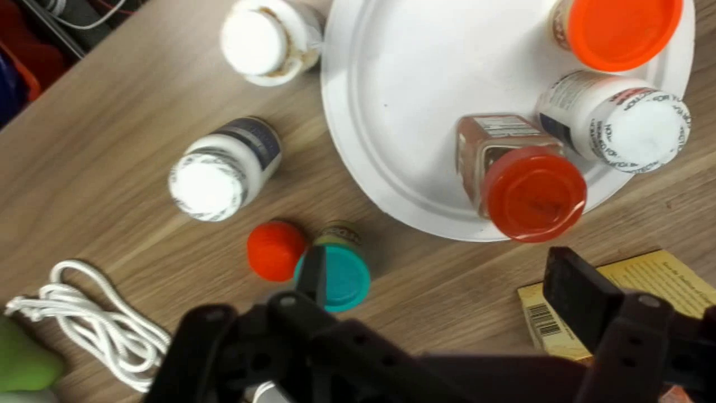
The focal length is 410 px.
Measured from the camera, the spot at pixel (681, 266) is 28 cm away.
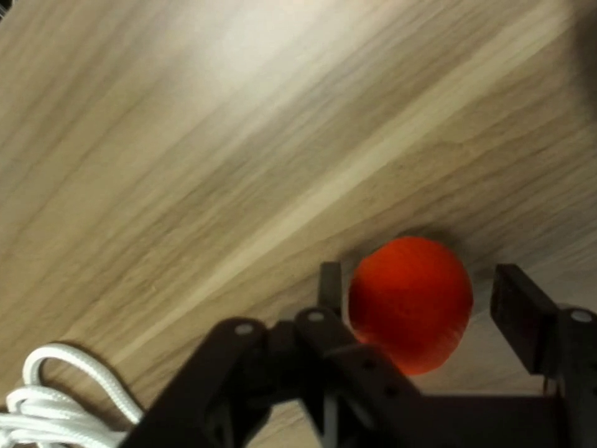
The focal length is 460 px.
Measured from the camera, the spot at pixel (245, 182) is 18 cm away.
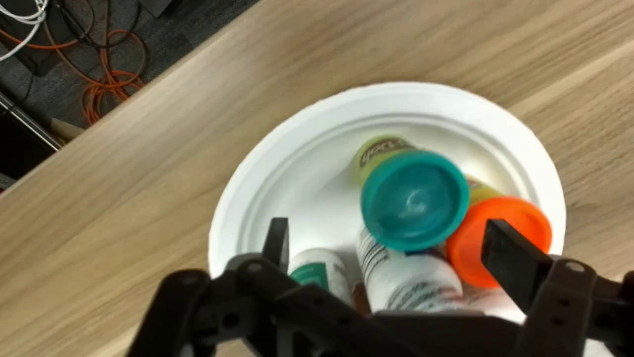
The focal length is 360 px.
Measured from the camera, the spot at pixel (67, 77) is 123 cm away.
